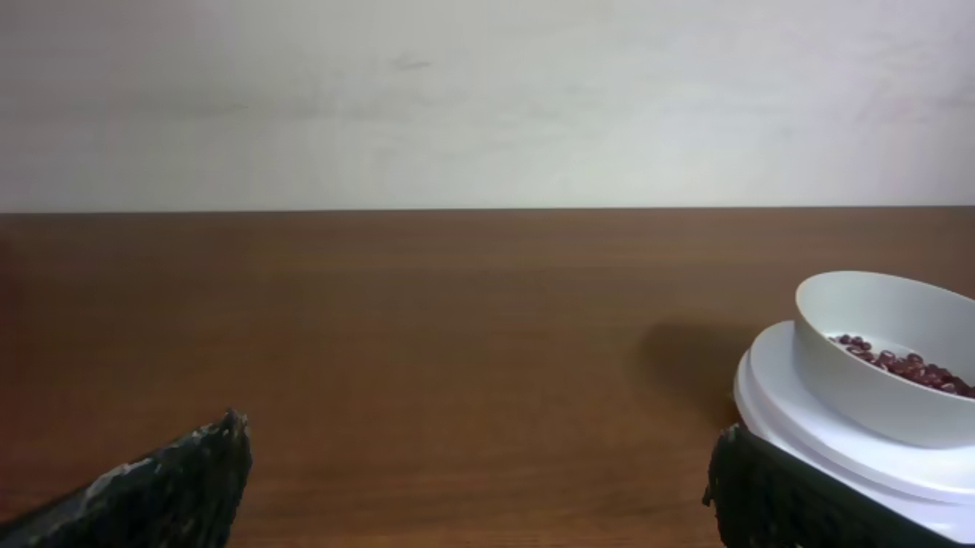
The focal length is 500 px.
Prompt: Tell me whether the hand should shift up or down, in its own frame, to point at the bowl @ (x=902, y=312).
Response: down

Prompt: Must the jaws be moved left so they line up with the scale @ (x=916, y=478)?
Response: no

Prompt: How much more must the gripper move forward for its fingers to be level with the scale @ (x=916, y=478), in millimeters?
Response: 109 millimeters

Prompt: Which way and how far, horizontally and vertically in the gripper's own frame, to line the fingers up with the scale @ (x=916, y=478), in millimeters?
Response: right: 220 millimeters / down: 132 millimeters

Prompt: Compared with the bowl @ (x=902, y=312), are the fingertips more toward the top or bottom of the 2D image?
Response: bottom

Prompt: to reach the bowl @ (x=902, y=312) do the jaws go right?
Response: yes

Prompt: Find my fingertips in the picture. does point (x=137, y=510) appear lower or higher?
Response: lower

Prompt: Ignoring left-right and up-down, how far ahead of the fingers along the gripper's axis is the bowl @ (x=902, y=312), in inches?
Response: 8.2 inches

